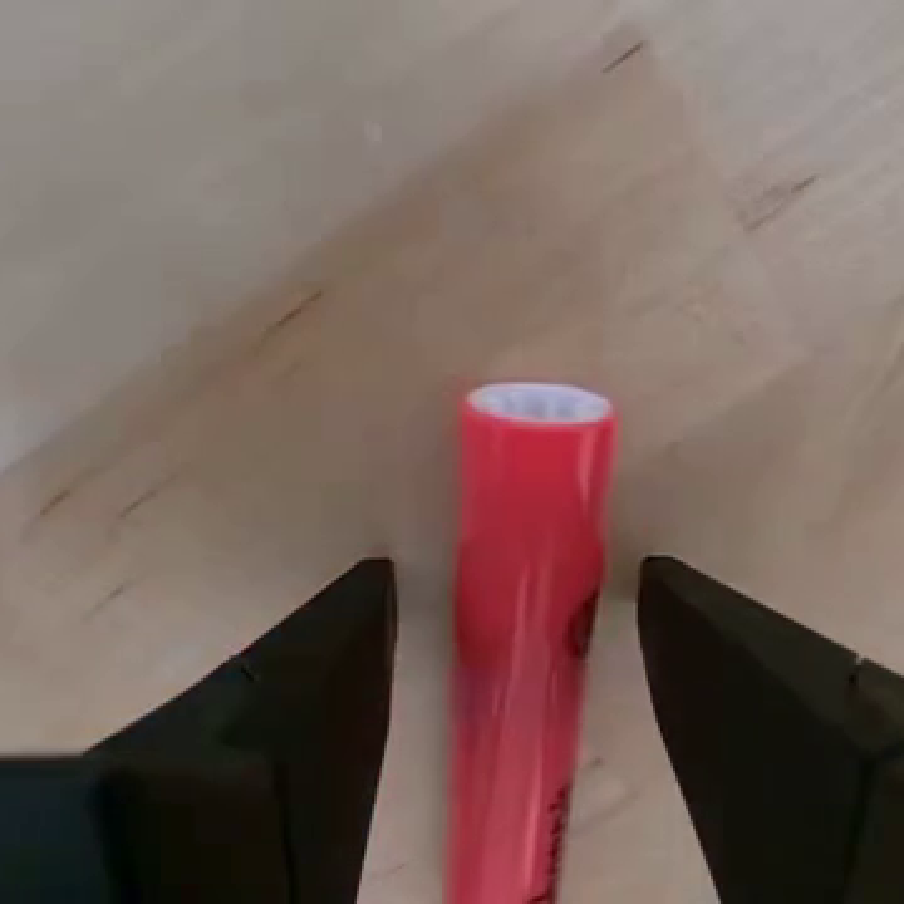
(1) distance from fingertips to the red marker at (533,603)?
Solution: 13 mm away.
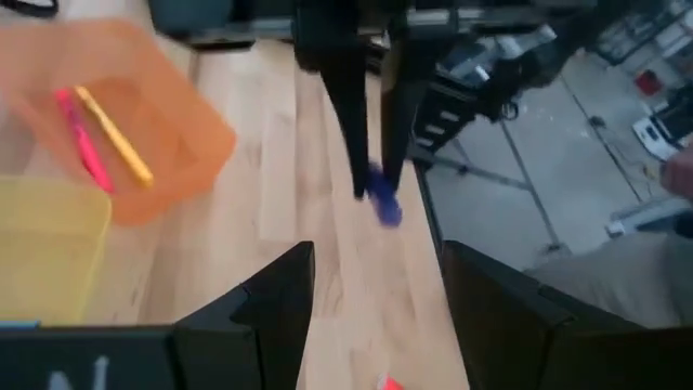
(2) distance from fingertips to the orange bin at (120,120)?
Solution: 370 mm away.
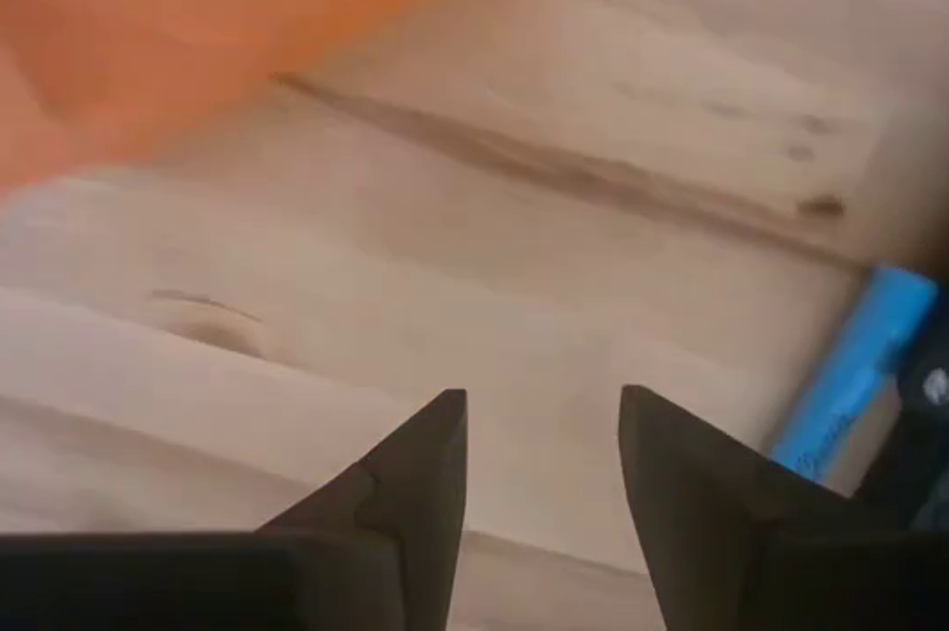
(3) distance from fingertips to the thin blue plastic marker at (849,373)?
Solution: 135 mm away.
